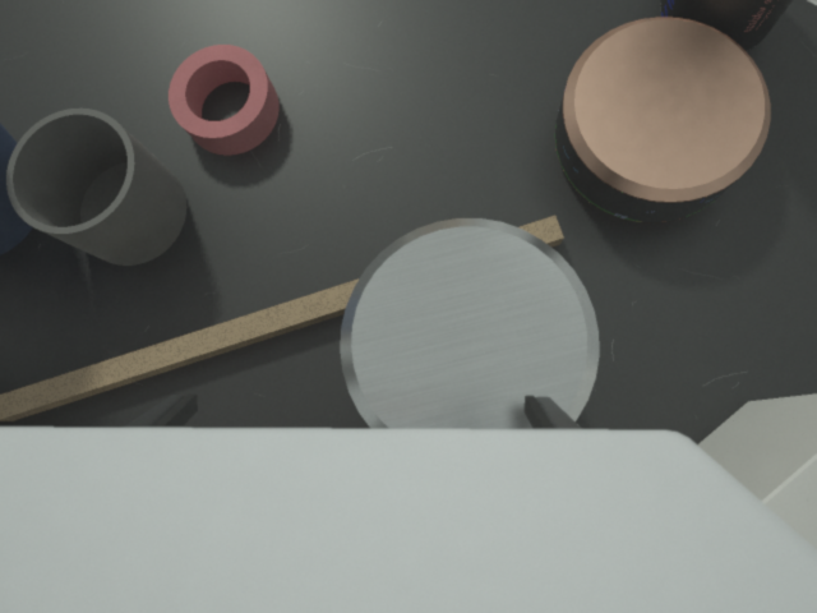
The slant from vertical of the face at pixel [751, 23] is 0 deg.
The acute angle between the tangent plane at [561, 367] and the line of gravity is 90 deg.
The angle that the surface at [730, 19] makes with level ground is 90 deg.
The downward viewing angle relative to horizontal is 78 deg.
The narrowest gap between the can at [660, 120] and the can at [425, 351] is 60 millimeters.
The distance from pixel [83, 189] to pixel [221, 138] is 76 millimeters.
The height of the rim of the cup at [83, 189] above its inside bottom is 47 millimeters.
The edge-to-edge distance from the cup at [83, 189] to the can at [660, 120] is 180 millimeters.
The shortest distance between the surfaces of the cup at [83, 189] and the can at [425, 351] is 118 millimeters.
